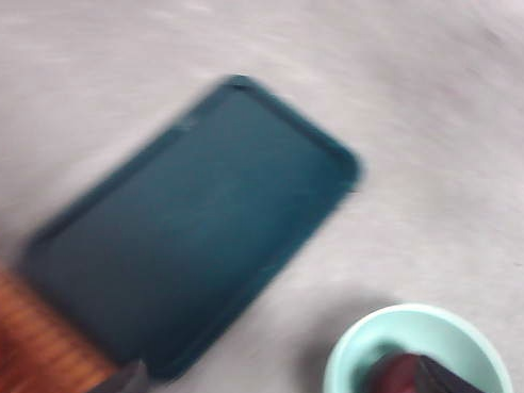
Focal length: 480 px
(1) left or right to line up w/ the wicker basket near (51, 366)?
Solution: I'm going with left.
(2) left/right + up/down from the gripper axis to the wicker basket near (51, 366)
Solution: It's 147 mm to the left and 102 mm down.
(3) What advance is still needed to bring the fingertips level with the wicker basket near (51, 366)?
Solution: Estimated 159 mm.
